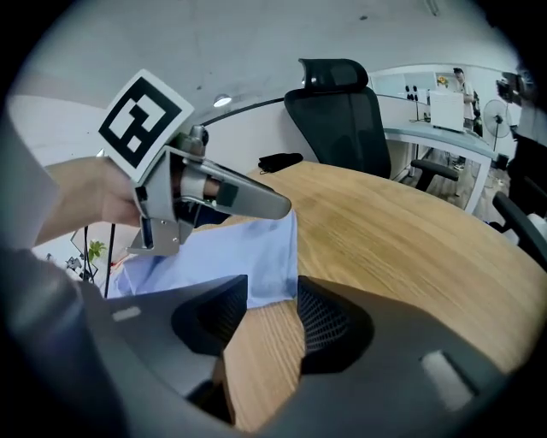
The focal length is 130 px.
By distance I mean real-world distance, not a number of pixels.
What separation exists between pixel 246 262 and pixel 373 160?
69.2 centimetres

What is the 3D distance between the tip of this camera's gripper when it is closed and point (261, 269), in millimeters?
34

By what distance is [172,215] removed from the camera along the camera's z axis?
0.276 ft

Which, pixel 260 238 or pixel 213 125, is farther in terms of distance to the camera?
pixel 213 125

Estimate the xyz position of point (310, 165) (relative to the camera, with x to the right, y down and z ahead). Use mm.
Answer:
(107, -141, 355)

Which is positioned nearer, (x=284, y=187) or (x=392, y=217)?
(x=392, y=217)

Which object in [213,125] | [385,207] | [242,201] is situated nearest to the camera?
[242,201]

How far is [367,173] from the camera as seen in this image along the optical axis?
1.680 feet

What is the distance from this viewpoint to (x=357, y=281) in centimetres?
9.3

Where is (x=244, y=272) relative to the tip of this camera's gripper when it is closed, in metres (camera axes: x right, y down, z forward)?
(-0.027, 0.016, 0.036)

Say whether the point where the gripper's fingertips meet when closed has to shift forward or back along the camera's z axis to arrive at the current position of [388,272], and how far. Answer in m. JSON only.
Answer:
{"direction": "back", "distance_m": 0.021}

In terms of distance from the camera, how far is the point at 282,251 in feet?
0.49

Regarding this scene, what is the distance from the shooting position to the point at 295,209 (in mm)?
208

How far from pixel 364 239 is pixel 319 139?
1.485 feet

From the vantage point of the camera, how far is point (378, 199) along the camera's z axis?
15.8 cm

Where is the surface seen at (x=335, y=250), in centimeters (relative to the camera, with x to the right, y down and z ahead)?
(6.5, 3.8, 12.6)

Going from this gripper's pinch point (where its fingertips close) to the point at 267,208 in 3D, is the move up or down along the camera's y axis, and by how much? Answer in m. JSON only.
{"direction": "up", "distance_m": 0.059}

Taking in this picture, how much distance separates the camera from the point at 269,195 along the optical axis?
0.12m

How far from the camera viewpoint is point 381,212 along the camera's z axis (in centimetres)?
13.8

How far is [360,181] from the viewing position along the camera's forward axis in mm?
209

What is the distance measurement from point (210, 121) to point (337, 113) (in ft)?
1.64

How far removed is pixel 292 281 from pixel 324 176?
0.23m

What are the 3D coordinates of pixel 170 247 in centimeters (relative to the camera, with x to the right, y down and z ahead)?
(-10.4, 3.4, 10.8)

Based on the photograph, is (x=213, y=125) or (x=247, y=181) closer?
(x=247, y=181)

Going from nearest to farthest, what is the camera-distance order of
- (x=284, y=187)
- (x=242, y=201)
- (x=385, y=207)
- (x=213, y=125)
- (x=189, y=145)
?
(x=189, y=145) → (x=242, y=201) → (x=385, y=207) → (x=284, y=187) → (x=213, y=125)

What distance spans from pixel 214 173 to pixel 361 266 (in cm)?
15.0

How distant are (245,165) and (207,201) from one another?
45.7cm
